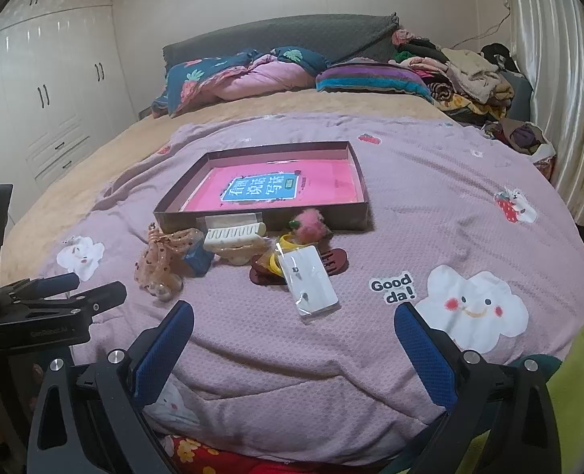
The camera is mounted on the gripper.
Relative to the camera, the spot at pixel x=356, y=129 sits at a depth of 598 millimetres.
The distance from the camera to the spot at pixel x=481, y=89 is 1065 millimetres.
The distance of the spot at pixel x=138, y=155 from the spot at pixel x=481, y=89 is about 1999 millimetres.
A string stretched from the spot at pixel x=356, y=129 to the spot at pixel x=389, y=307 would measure 520 millimetres.
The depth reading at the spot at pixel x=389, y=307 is 225 millimetres.
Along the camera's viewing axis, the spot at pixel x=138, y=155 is 754 millimetres out.
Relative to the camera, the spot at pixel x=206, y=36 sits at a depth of 1621 millimetres.
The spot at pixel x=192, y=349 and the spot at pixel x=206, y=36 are 2512 millimetres apart.
